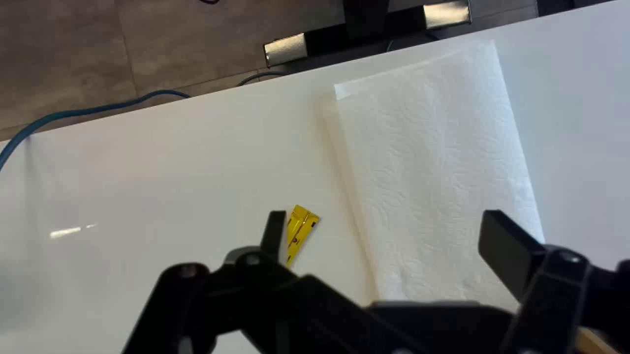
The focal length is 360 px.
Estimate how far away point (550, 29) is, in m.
0.35
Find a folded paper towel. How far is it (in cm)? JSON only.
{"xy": [433, 172], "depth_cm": 36.3}
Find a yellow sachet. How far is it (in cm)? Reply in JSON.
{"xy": [301, 231], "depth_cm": 39.9}
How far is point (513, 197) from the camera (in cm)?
35.3
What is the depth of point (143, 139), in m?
0.42
